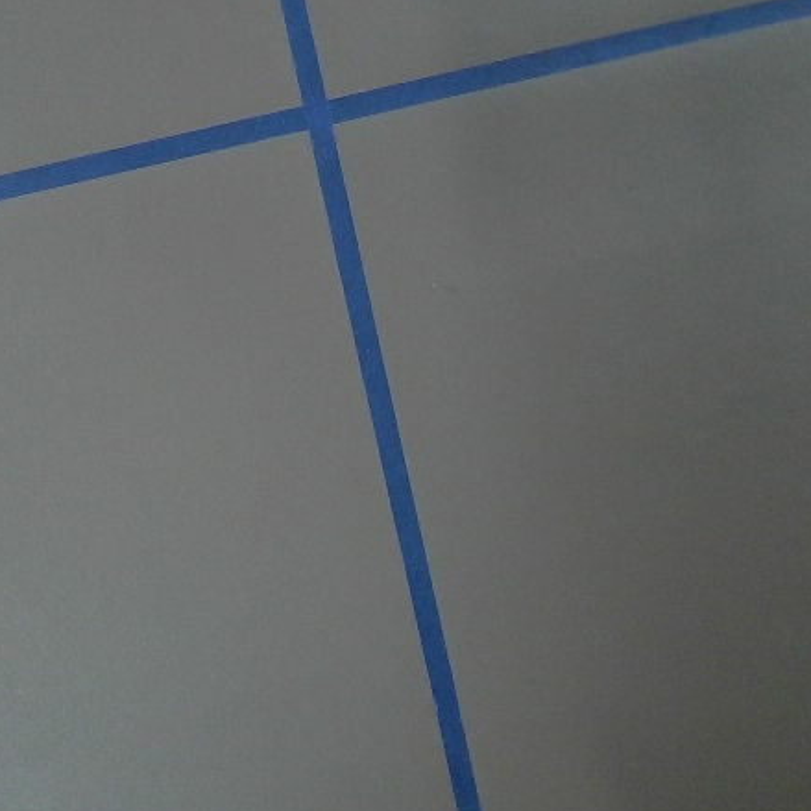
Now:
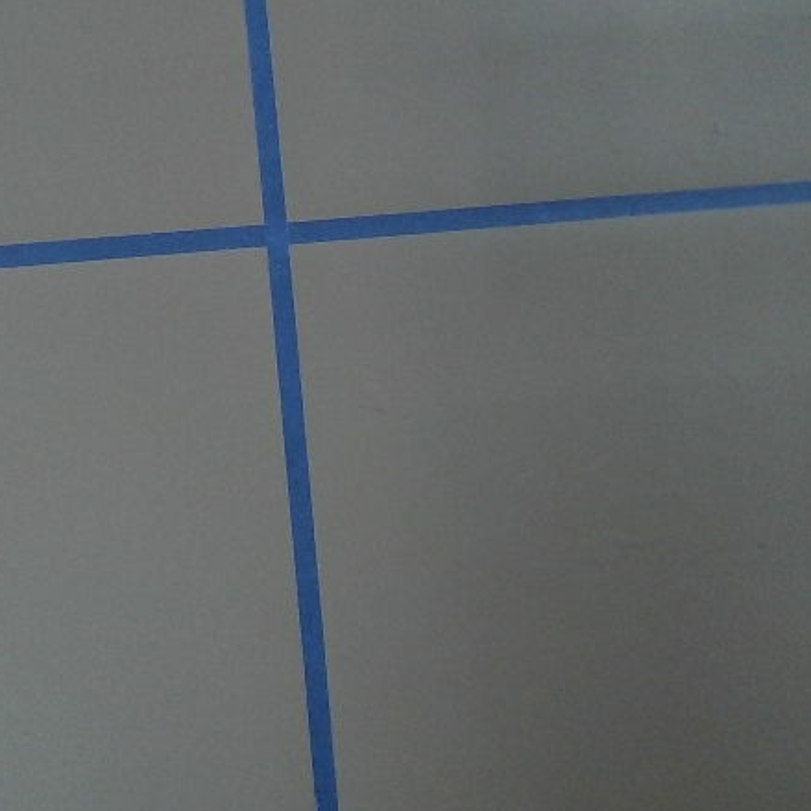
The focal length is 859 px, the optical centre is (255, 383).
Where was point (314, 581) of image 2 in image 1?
[404, 478]
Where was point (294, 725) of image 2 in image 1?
[401, 627]
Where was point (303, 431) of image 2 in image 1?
[372, 323]
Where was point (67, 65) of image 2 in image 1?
out of view
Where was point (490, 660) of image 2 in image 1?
[599, 538]
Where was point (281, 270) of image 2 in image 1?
[328, 153]
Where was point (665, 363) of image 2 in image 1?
[758, 197]
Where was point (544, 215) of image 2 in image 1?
[606, 52]
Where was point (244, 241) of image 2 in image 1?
[284, 127]
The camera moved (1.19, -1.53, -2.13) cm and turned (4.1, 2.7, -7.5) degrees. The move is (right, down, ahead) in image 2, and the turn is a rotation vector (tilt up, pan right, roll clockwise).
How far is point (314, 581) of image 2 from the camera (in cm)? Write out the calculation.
Match in image 1: (404, 478)
Lens distortion: small
With the camera's turn undone = (404, 478) rotated by (-4.1, -2.7, 7.5) degrees = (346, 556)
Disparity in x = 346 − 314 = 32 px
Pixels from centre = 346 − 255 = 91 px
Depth = (focal length × move right − pixels from centre × move ahead) ÷ disparity = (859 × 1.19 − 91 × (-2.13)) ÷ 32 = (1022.21 − (-193.83)) ÷ 32 = 1216.04 ÷ 32 = 38.0 cm
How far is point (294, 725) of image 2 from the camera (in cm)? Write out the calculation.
Match in image 1: (401, 627)
Lens distortion: small
With the camera's turn undone = (401, 627) rotated by (-4.1, -2.7, 7.5) degrees = (325, 708)
Disparity in x = 325 − 294 = 31 px
Pixels from centre = 325 − 255 = 70 px
Depth = (focal length × move right − pixels from centre × move ahead) ÷ disparity = (859 × 1.19 − 70 × (-2.13)) ÷ 31 = (1022.21 − (-149.1)) ÷ 31 = 1171.31 ÷ 31 = 37.8 cm
